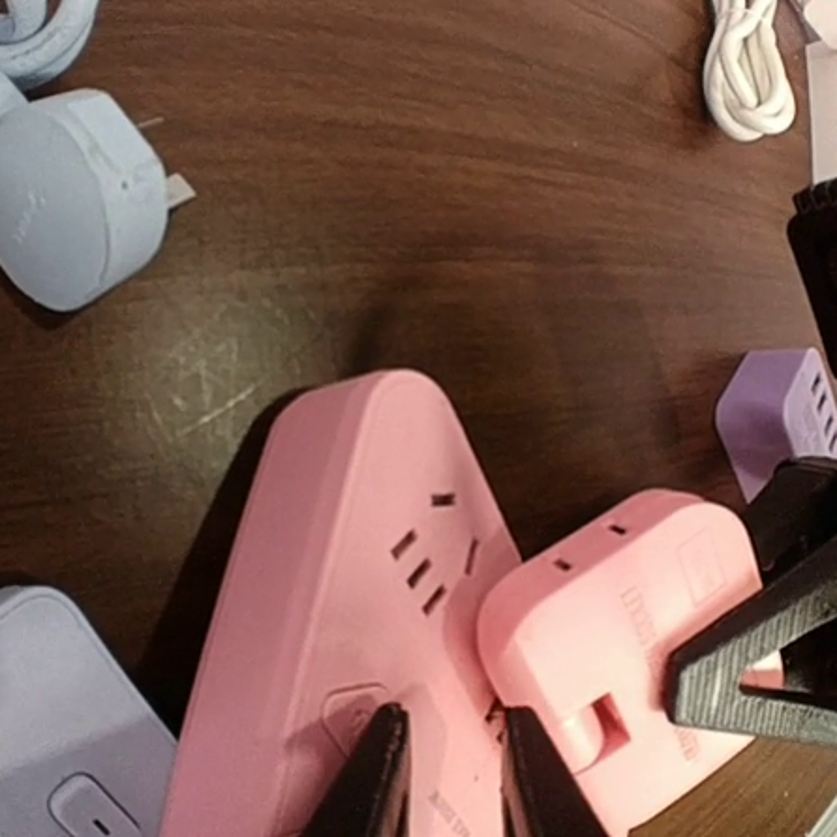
Q: If the purple power strip were nudged slightly to the right in the image, would the gap between it and the pink adapter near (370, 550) in the photo shrink?
A. yes
B. no
A: B
Q: If the purple power strip were pushed straight away from the pink adapter, which way would it move from the camera's view, right or left?
A. left
B. right
A: B
Q: If a photographer sorted just the pink adapter and the purple power strip into near and far layers, would the pink adapter go in the foreground or the background?
A. the foreground
B. the background
A: A
Q: Is it false that the purple power strip is closer to the camera than the pink adapter?
A. yes
B. no
A: A
